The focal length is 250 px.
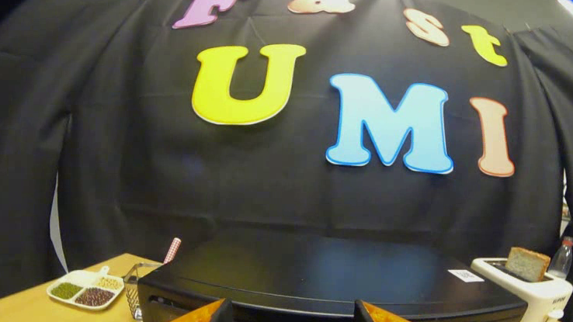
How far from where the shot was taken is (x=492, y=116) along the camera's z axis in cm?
63.9

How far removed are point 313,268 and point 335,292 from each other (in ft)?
0.17

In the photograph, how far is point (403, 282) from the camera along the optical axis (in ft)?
0.59

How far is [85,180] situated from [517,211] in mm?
1451

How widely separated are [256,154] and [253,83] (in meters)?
0.25

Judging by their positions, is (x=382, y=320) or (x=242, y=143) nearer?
(x=382, y=320)

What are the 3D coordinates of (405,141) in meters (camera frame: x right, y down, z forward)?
(0.319, -0.072, 0.639)

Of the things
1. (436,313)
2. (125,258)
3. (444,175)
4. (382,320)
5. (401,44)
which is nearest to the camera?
(382,320)

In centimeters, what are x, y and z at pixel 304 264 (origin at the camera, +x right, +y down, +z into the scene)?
(1.7, 11.1, 21.8)

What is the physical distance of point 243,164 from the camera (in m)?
0.65

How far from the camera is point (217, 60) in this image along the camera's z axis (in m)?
0.72

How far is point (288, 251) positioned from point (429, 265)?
15.9cm

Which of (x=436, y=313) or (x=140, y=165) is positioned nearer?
(x=436, y=313)

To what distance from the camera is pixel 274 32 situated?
744 mm

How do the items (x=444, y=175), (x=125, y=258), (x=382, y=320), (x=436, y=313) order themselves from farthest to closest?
(x=444, y=175) > (x=125, y=258) > (x=436, y=313) > (x=382, y=320)

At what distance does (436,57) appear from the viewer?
696 mm

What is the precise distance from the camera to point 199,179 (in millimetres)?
650

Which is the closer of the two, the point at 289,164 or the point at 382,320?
the point at 382,320

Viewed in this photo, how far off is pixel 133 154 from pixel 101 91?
0.38m

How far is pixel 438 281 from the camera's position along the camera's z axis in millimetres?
177

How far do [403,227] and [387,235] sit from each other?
0.05m

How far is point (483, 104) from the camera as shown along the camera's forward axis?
2.131ft

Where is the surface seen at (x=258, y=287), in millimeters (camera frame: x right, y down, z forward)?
(-22, 103, 162)
